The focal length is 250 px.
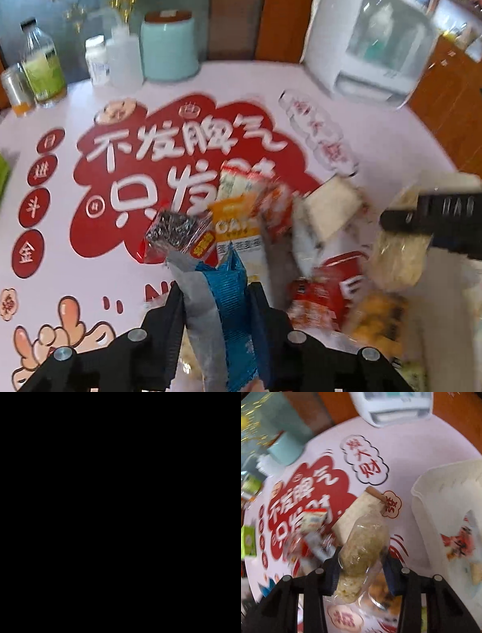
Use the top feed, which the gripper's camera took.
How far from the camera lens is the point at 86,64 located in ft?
1.339

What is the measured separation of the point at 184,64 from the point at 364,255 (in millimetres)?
430

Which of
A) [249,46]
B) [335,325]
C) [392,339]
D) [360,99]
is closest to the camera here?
[392,339]

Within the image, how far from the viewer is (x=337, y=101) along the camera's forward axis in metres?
0.486

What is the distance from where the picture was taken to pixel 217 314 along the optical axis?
0.339 ft

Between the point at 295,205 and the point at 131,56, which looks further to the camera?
the point at 131,56

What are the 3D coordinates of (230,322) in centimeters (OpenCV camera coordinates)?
(-0.4, 5.9, 10.5)

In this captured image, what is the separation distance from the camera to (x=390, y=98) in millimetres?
497

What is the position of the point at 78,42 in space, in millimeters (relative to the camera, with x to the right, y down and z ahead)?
(-330, -348, 375)

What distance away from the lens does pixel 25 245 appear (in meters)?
0.211

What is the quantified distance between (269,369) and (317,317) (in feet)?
0.524

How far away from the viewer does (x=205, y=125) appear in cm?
36.5

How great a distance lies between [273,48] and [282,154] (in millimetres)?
362

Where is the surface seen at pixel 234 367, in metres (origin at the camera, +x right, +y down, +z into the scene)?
(-0.001, 0.085, 0.103)

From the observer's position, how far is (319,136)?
0.393 metres

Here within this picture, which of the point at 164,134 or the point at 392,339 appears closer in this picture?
the point at 392,339

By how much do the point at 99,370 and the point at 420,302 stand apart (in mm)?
307

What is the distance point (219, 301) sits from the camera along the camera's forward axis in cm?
10.6

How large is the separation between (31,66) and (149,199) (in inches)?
14.47

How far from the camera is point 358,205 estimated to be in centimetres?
30.2

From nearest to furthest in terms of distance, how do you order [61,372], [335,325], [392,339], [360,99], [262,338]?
[61,372]
[262,338]
[392,339]
[335,325]
[360,99]

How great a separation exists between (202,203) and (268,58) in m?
0.470

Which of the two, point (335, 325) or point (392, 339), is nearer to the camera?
point (392, 339)
